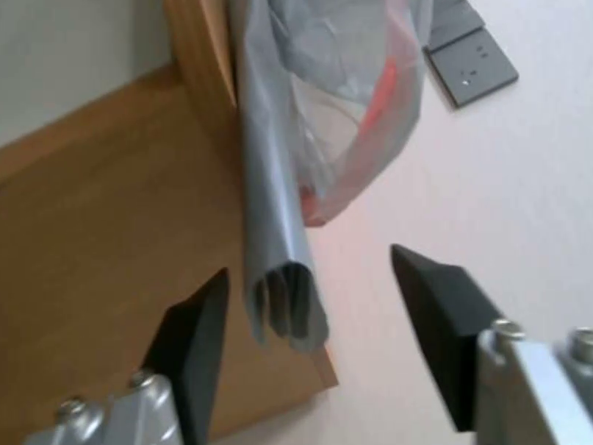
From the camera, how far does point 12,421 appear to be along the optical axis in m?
0.24

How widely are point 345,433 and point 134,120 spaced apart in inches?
12.91

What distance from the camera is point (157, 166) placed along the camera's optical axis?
129 millimetres

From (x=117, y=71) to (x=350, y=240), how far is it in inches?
14.07

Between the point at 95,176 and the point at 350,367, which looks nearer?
the point at 95,176

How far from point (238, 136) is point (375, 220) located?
0.35 m

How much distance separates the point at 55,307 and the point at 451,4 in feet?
2.01

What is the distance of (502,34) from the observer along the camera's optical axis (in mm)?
526

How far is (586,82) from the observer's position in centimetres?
46.4

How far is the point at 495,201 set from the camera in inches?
16.86

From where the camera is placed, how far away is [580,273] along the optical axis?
375 mm

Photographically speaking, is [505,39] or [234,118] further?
[505,39]

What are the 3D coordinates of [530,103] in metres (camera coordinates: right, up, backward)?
(0.306, 0.116, -0.470)

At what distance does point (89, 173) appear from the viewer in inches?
4.93

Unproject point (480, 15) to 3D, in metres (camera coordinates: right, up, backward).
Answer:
(0.279, 0.236, -0.549)

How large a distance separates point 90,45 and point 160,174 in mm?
46

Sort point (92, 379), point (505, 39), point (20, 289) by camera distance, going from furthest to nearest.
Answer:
1. point (505, 39)
2. point (92, 379)
3. point (20, 289)

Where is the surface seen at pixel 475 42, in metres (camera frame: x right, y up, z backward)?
(0.262, 0.198, -0.530)

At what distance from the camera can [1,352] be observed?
0.18 meters

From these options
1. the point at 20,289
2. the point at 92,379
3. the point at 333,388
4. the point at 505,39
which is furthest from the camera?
the point at 505,39

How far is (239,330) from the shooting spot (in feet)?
0.77

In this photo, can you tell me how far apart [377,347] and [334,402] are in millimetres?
64

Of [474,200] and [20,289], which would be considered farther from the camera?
[474,200]
